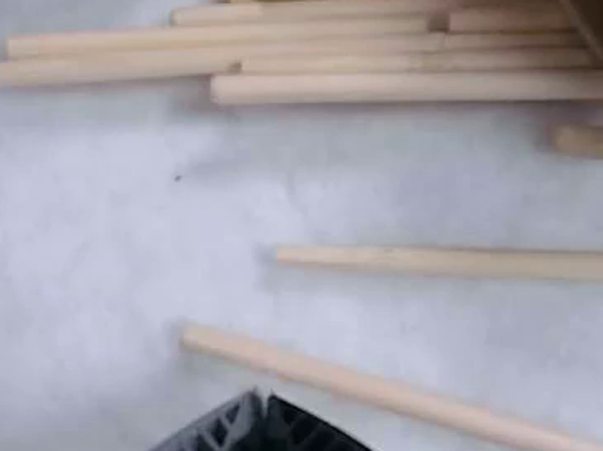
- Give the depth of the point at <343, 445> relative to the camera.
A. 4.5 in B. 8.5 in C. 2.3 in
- A. 4.5 in
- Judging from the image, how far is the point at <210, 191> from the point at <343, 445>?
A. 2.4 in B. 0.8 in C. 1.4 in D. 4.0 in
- A. 2.4 in
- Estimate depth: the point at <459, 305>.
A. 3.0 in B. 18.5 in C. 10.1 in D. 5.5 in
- D. 5.5 in
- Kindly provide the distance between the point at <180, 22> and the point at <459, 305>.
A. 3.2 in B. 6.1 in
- A. 3.2 in
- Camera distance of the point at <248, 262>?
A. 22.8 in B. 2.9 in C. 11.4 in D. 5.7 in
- D. 5.7 in
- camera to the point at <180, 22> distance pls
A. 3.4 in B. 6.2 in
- B. 6.2 in
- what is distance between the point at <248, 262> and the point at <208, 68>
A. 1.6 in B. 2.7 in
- A. 1.6 in
